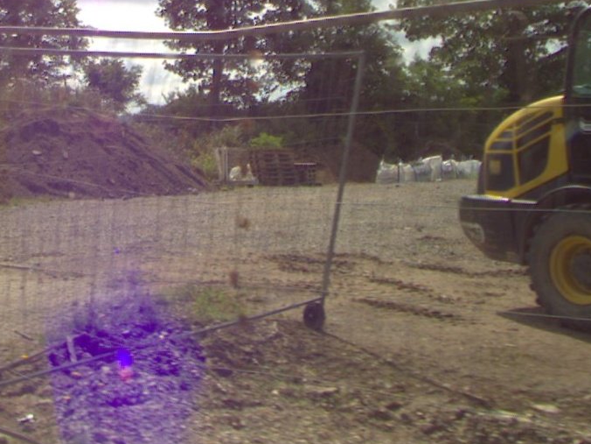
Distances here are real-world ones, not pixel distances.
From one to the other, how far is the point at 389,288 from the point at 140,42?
5955 mm

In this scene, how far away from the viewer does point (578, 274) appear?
7588mm

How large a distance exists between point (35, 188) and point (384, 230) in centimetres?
935

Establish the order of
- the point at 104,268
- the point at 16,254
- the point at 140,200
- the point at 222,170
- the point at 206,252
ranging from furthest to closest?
the point at 222,170
the point at 140,200
the point at 206,252
the point at 16,254
the point at 104,268

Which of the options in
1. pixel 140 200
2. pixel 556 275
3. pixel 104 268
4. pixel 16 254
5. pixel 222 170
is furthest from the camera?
pixel 222 170

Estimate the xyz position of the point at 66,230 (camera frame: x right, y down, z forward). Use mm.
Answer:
(-3274, 160, 12144)

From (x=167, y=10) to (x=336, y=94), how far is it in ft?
43.7

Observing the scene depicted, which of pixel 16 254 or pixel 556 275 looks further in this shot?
pixel 16 254

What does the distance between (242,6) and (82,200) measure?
45.1 metres

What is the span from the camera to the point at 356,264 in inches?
404

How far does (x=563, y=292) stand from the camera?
753 cm

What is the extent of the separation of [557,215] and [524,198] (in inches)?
22.6

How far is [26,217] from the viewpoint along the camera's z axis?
14.3 m

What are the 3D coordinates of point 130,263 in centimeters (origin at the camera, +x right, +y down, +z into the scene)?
(-179, 45, 933)

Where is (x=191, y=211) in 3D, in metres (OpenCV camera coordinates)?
(-1.91, -0.17, 15.87)

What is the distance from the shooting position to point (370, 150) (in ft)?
149

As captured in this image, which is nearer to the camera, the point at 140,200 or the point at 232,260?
the point at 232,260

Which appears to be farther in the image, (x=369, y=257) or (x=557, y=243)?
(x=369, y=257)

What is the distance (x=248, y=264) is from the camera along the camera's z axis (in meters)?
9.67

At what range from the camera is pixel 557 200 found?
7.75 m

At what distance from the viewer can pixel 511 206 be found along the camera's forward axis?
314 inches

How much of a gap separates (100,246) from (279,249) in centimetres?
234

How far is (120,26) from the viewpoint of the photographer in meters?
3.36
